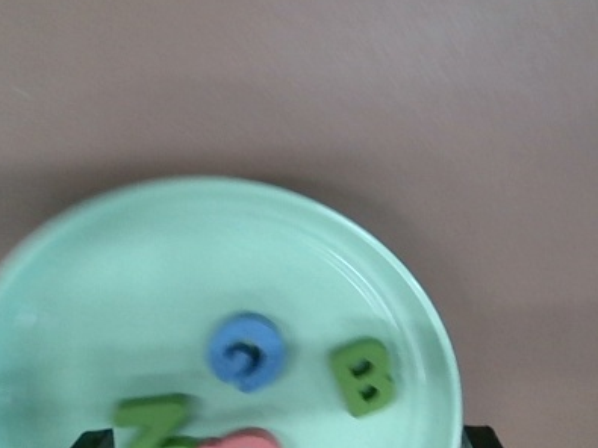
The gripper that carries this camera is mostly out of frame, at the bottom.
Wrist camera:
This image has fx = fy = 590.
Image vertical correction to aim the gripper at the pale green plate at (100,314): up
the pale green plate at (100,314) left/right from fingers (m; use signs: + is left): 0.082
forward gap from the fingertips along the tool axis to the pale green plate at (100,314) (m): 0.080
